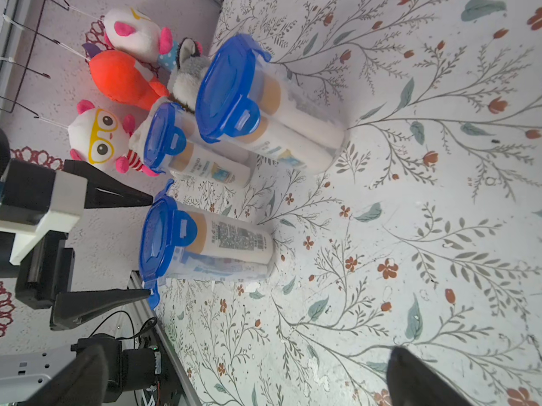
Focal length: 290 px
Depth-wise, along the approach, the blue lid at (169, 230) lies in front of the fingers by 175 millimeters.
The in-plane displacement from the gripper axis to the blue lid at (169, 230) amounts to 78 millimeters left and 61 millimeters down.
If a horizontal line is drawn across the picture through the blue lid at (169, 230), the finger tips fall below it.
